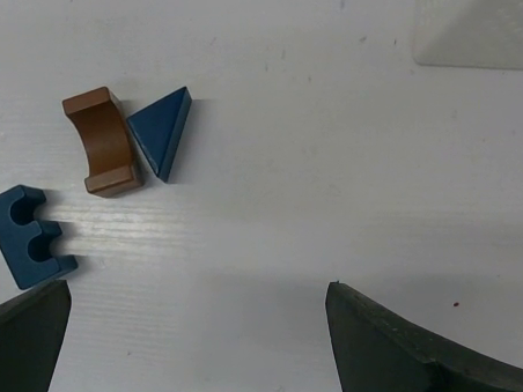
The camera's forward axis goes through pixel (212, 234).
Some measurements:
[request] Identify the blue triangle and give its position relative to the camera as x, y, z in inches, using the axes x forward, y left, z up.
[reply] [10.5, 1.3, 2.5]
